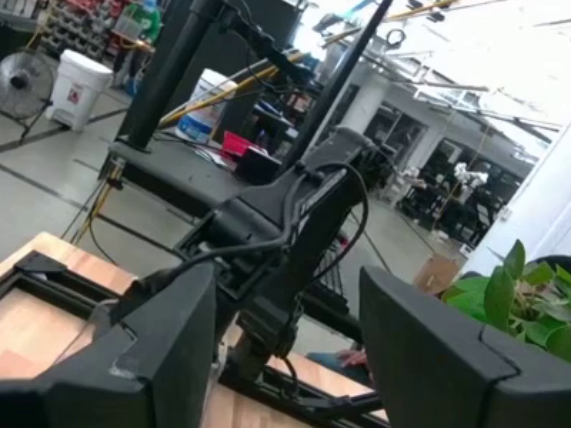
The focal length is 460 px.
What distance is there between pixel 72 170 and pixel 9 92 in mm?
798

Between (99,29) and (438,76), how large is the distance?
11.543 feet

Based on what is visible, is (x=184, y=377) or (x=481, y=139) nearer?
(x=184, y=377)

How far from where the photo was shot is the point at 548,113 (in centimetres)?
481.5

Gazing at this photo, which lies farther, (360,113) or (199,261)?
(360,113)

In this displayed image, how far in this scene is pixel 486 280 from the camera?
35.9 cm

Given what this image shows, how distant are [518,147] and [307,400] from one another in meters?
4.994

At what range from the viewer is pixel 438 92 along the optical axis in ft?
16.552

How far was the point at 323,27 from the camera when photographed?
4947 mm

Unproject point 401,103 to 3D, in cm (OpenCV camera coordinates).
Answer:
(126.8, -122.2, 520.3)

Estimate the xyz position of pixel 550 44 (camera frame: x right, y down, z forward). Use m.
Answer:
(2.546, -1.639, 4.641)

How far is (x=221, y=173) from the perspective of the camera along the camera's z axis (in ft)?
3.955

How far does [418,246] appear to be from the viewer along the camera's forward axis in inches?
200.13

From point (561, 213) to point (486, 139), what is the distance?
1.728m

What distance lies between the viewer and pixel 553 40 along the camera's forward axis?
4640mm

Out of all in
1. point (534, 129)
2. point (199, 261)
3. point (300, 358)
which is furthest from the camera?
point (534, 129)

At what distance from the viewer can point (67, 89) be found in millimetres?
3506

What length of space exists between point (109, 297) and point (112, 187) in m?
0.414

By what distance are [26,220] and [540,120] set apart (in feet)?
15.630

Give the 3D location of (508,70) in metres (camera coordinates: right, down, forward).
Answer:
(2.227, -1.442, 4.796)

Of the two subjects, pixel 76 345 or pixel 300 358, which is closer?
pixel 76 345

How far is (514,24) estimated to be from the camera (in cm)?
453.1

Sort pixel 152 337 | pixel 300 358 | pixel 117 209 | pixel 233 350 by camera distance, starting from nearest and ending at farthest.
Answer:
pixel 152 337, pixel 233 350, pixel 300 358, pixel 117 209
